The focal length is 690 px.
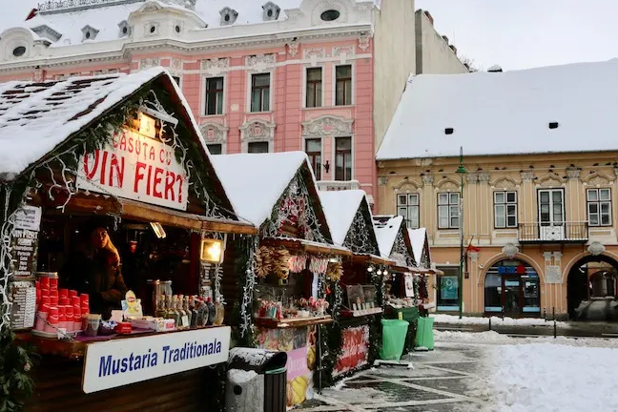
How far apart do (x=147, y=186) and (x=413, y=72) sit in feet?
118

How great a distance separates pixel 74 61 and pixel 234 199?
28.8 meters

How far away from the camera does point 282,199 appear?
412 inches

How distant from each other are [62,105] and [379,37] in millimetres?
28515

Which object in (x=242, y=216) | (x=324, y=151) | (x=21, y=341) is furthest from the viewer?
(x=324, y=151)

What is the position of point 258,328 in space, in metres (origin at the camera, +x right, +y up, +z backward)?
(-0.70, -1.73, -9.79)

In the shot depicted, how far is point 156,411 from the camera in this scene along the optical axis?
7.35m

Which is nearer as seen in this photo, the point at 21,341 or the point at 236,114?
the point at 21,341

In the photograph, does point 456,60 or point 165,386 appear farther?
point 456,60

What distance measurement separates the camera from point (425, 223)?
34.6m

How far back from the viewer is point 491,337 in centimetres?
2492

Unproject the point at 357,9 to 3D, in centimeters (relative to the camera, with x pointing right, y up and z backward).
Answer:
(225, 921, -3224)

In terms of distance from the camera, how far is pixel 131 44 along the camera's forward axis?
33.7 metres

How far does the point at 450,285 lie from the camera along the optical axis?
34423 millimetres

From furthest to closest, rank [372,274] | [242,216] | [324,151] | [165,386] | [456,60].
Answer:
[456,60] > [324,151] > [372,274] > [242,216] > [165,386]

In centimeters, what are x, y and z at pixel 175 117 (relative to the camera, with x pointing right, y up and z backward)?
(-150, 99, -778)

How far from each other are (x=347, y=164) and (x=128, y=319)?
26.9 metres

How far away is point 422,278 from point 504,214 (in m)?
13.0

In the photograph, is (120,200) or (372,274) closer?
(120,200)

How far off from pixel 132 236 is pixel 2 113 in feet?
12.4

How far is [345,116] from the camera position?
108ft

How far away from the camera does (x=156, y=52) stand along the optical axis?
33864mm

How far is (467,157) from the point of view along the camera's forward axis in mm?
34057
